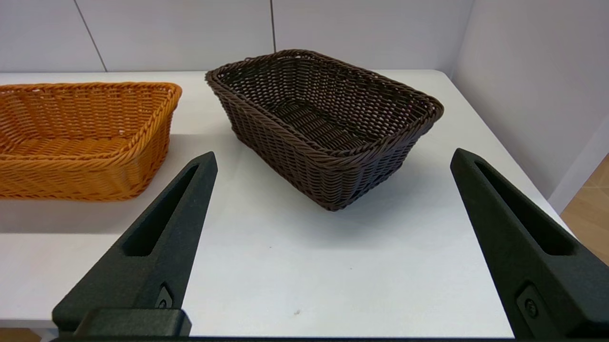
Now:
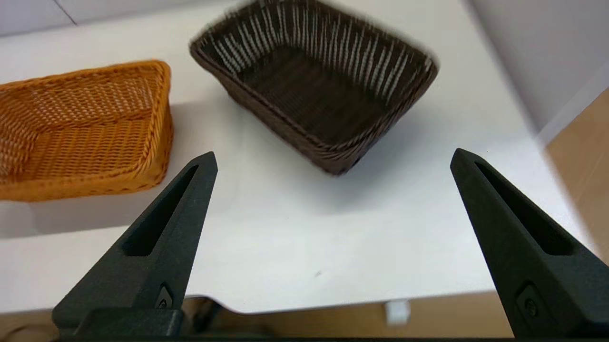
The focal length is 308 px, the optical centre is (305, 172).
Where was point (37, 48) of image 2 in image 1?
hidden
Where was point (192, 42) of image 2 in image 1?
[209, 72]
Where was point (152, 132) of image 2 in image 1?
[145, 130]
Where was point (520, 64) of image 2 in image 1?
[519, 137]
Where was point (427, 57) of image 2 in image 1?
[432, 99]
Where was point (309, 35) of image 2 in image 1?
[319, 92]
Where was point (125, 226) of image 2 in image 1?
[76, 233]
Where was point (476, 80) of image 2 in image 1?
[478, 147]
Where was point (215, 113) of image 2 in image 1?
[214, 145]
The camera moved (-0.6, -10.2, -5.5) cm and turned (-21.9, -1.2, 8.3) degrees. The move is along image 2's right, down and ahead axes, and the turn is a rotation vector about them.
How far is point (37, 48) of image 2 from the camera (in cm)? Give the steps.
In image 1: hidden, so can't triangulate
Depth ≈ 61.6 cm
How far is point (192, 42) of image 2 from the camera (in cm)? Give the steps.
In image 1: (209, 72)
Lens distortion: small
Corrected for the turn = (209, 72) rotated by (21.9, 1.2, -8.3) degrees = (169, -63)
Shift in y = -63 − 42 = -105 px
Pixels from centre = -63 − 172 = -235 px
Depth = (focal length × move down − pixels from centre × move ahead) / shift = (308 × (-10.2) − (-235) × (-5.5)) / (-105) = (-3141.6 − 1292.5) / (-105) = -4434.1 / (-105) = 42.2 cm
